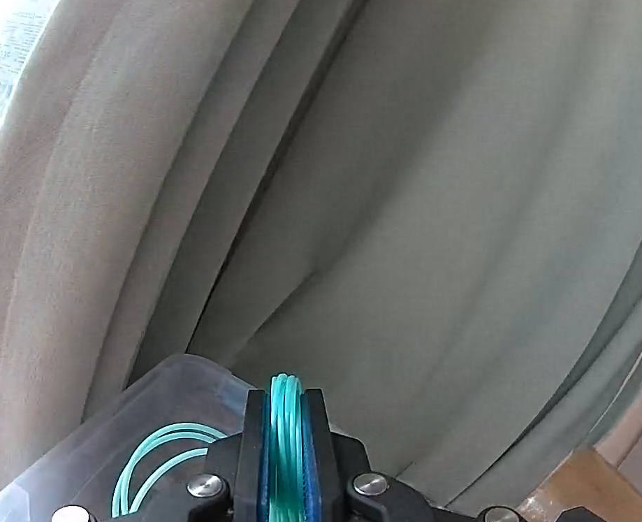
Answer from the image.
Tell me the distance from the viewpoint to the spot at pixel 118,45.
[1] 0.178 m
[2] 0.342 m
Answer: [1]
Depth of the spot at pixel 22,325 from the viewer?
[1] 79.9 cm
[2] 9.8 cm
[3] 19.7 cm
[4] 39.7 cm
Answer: [3]
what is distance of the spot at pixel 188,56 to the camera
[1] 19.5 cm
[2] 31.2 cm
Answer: [1]
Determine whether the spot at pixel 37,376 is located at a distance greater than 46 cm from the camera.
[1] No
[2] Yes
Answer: [1]
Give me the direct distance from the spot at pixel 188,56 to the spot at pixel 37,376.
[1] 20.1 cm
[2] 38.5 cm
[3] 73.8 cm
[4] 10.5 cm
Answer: [1]
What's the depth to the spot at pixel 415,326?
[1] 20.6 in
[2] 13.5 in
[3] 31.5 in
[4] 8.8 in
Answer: [1]
